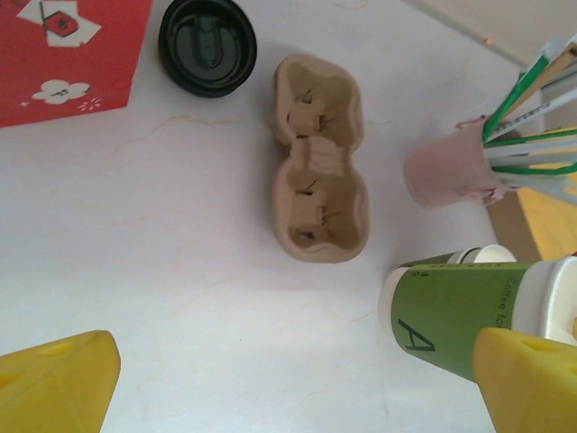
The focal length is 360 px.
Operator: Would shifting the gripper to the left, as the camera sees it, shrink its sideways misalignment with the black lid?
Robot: yes
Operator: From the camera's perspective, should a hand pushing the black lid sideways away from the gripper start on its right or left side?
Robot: right
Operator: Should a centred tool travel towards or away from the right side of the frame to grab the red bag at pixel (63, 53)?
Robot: away from
